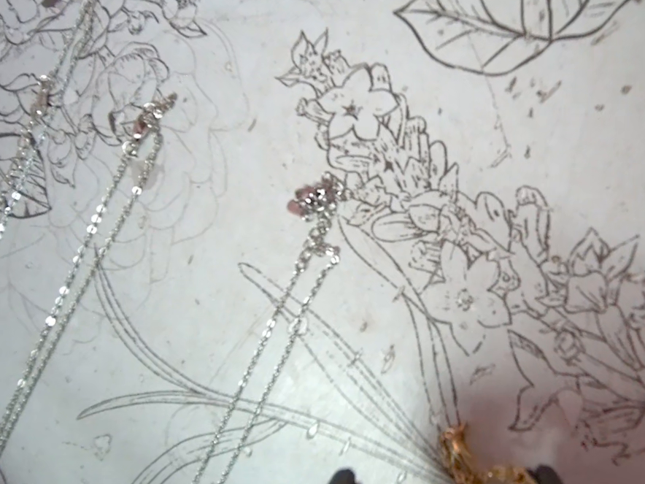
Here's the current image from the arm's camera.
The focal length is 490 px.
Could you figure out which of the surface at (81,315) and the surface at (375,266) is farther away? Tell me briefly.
Looks like the surface at (81,315).
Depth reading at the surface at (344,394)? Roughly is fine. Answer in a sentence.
It's roughly 13 cm from the lens.
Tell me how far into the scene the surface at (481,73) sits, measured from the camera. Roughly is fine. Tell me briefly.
Around 11 cm.
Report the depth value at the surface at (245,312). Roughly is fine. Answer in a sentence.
The surface at (245,312) sits about 14 cm away.
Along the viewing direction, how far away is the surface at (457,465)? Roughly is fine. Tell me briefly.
About 11 cm.
